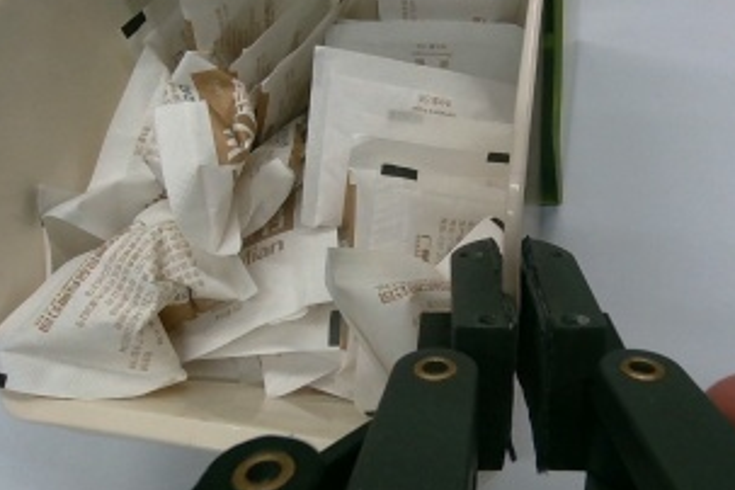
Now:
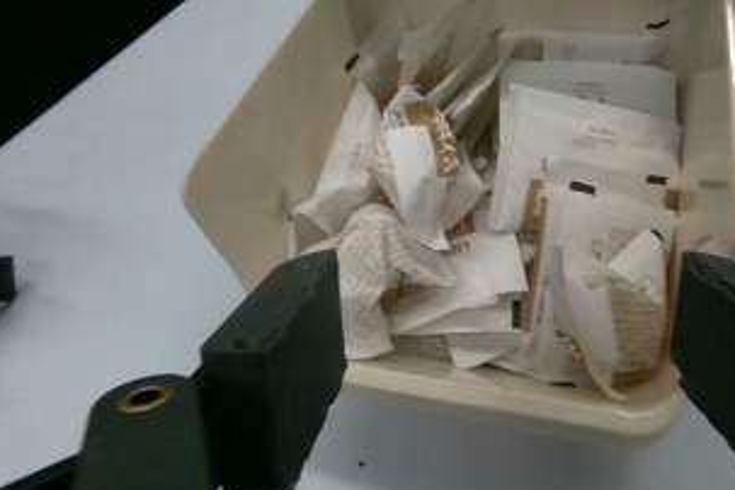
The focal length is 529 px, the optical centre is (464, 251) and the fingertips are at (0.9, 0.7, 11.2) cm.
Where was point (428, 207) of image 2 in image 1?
[209, 203]
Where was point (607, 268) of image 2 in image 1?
[430, 269]
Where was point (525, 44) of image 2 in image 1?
[362, 1]
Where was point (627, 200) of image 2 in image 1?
[464, 183]
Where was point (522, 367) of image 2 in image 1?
[343, 391]
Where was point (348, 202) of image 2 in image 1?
[131, 200]
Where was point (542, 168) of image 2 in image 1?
[351, 149]
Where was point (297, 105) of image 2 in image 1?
[43, 78]
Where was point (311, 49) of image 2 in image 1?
[57, 5]
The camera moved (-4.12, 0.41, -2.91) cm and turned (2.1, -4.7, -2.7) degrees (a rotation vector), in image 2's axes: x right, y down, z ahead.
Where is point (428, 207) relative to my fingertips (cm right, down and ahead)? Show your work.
In image 1: (209, 203)
Lens distortion: small
With the camera's turn undone = (209, 203) rotated by (-2.1, 4.7, 2.7) degrees = (263, 213)
Disparity in x = 263 - 428 = -165 px
Pixels from centre = 263 - 464 = -201 px
Depth = (focal length · move right - pixels from centre · move ahead) / disparity = (529 · (-4.12) - (-201) · (-2.91)) / (-165) = (-2179.48 - 584.91) / (-165) = -2764.39 / (-165) = 16.8 cm
Right of the camera = (x - centre x) · depth / focal length = (428 - 464) · 16.8 / 529 = -1.1 cm
Down from the camera = (y - centre y) · depth / focal length = (207 - 251) · 16.8 / 529 = -1.4 cm
Offset = (right, down, depth) - fingertips = (-1.1, -1.4, 16.8) - (0.9, 0.7, 11.2) = (-2.0, -2.1, 5.6) cm
Would closing now pinch that exact spot? no
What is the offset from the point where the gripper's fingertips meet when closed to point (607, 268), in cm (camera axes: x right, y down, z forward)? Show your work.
In image 1: (430, 269)
Lens distortion: small
With the camera's turn undone = (430, 269) rotated by (-2.1, 4.7, 2.7) degrees = (472, 288)
Disparity in x = 472 - 607 = -135 px
Pixels from centre = 472 - 464 = 8 px
Depth = (focal length · move right - pixels from centre · move ahead) / disparity = (529 · (-4.12) - 8 · (-2.91)) / (-135) = (-2179.48 - (-23.28)) / (-135) = -2156.2 / (-135) = 16.0 cm
Right of the camera = (x - centre x) · depth / focal length = (607 - 464) · 16.0 / 529 = 4.3 cm
Down from the camera = (y - centre y) · depth / focal length = (268 - 251) · 16.0 / 529 = 0.5 cm
Offset = (right, down, depth) - fingertips = (4.3, 0.5, 16.0) - (0.9, 0.7, 11.2) = (3.4, -0.2, 4.8) cm
Would closing now pinch that exact spot? no
